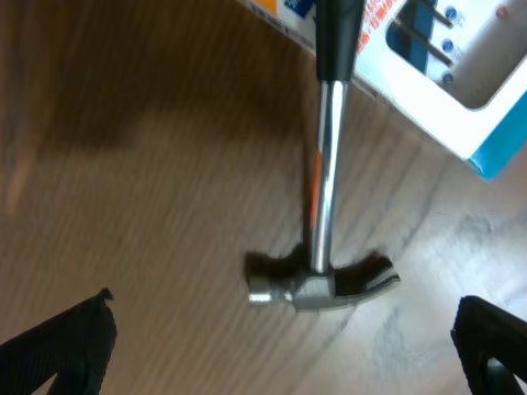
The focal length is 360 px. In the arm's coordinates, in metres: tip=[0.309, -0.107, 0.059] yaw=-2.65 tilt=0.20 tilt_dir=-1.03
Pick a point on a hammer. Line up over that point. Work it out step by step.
Hammer: at (298, 279)
Where the gripper would land: (283, 235)
Gap right in the picture ≈ 0.007 m
Gap up in the picture ≈ -0.019 m
Picture right, in the arm's axes = (cos(yaw), sin(yaw)) = (cos(-2.65), sin(-2.65)) = (-0.882, -0.472)
Picture up, in the arm's axes = (-sin(yaw), cos(yaw)) = (0.472, -0.882)
Move = gap right · picture right + gap up · picture up = 0.007 · (-0.882, -0.472) + (-0.019) · (0.472, -0.882) = (-0.015, 0.013) m
Target = tip + move = (0.309, -0.107) + (-0.015, 0.013) = (0.294, -0.094) m
Length of the move = √((-0.015)² + 0.013²) = 0.01985 m
Lined up before moving (within 0.02 m)? 0.01985 < 0.02, so yes
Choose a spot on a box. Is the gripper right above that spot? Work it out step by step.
Box: at (473, 64)
Where the gripper would land: (283, 235)
Gap right in the picture ≈ 0.070 m
Gap up in the picture ≈ 0.074 m
Picture right, in the arm's axes = (cos(yaw), sin(yaw)) = (cos(-2.65), sin(-2.65)) = (-0.882, -0.472)
Picture up, in the arm's axes = (-sin(yaw), cos(yaw)) = (0.472, -0.882)
Move = gap right · picture right + gap up · picture up = 0.070 · (-0.882, -0.472) + 0.074 · (0.472, -0.882) = (-0.027, -0.098) m
Target = tip + move = (0.309, -0.107) + (-0.027, -0.098) = (0.282, -0.205) m
Length of the move = √((-0.027)² + (-0.098)²) = 0.102 m
Lined up (within 0.02 m)? 0.102 ≥ 0.02, so no
